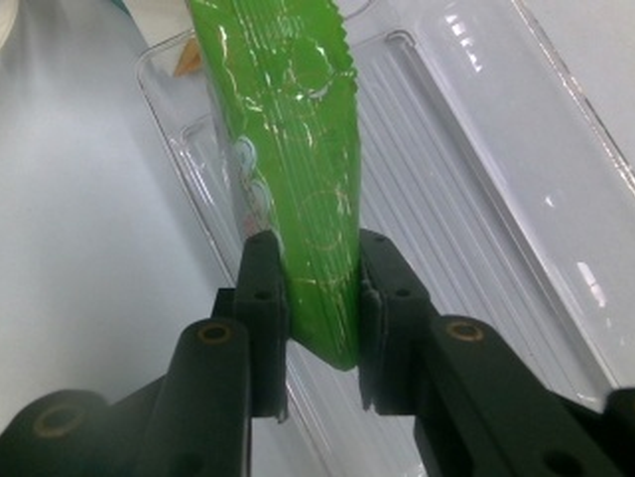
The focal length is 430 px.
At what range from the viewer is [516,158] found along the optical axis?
0.26 metres

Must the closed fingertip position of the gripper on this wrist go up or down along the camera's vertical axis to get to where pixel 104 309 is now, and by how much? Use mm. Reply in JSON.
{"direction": "down", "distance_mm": 32}

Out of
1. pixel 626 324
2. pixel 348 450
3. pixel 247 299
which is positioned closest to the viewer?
pixel 247 299

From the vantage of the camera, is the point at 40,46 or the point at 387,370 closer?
the point at 387,370

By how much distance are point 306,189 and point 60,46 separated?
0.24 m

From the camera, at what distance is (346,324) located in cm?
8.9

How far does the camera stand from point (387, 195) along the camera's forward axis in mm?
250

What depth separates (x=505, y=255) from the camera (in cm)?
25.2

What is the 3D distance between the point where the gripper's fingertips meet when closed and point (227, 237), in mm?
132

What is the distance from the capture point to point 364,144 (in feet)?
0.83

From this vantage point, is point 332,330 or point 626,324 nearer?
point 332,330

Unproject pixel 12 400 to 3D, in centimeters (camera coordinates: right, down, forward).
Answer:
(-16.2, 8.6, 21.4)

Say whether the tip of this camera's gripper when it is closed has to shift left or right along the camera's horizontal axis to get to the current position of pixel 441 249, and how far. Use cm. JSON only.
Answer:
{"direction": "right", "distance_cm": 7.1}

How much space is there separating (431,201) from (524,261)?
61mm

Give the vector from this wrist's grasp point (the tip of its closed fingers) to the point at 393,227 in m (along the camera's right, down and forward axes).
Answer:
(0.044, -0.013, 0.136)

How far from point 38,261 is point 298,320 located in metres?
0.20

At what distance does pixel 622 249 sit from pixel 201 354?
10.65 inches

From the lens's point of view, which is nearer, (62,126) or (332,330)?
(332,330)

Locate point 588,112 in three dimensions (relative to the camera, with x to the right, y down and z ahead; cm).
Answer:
(15.7, -7.4, 26.6)

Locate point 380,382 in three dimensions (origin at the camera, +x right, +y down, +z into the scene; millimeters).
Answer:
(11, 26, 80)

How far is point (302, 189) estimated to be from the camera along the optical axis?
0.286 ft

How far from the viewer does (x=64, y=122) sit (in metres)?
0.23

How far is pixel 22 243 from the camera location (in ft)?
0.73

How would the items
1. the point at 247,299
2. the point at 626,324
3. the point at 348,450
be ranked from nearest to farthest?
the point at 247,299, the point at 348,450, the point at 626,324

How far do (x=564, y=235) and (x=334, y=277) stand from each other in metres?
0.21

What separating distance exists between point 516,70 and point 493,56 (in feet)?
0.05

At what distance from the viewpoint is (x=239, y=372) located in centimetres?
6.0
